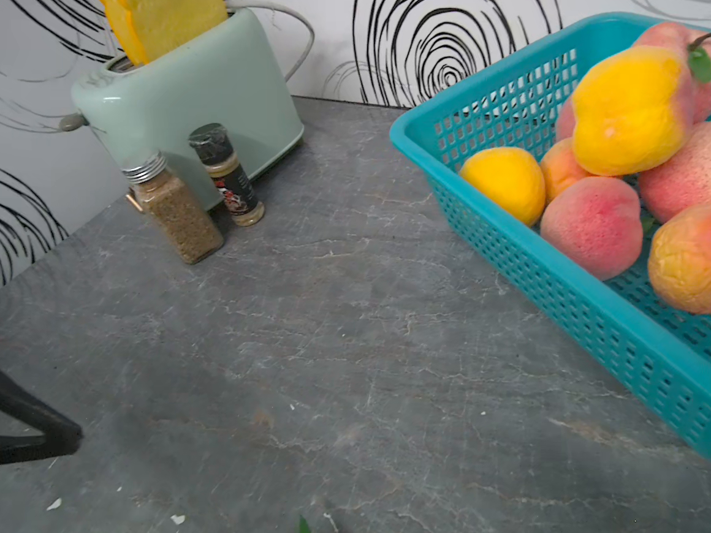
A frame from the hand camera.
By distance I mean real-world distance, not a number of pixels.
what is distance between the spot at pixel [473, 304] and the spot at pixel [399, 339]
Reply in plain English. Answer: 69mm or so.
How far away from the viewer does the spot at pixel [399, 339] sit? Reply in plain English. Answer: Maybe 344mm.
Who's closer to the camera, the spot at pixel [473, 304] or the spot at pixel [144, 241]? Reply in plain English. Answer: Looks like the spot at pixel [473, 304].
The spot at pixel [209, 266] or the spot at pixel [316, 518]: which one is farther away from the camera? Reply in plain English. Answer: The spot at pixel [209, 266] sits farther back.
Guess how far the spot at pixel [608, 201] is from the lens. Reply in plain English. Answer: 270mm from the camera.
Tell me how far it is between the spot at pixel [608, 201] and the spot at pixel [316, 518]. Reply in plain English. Answer: Somewhere around 281mm.
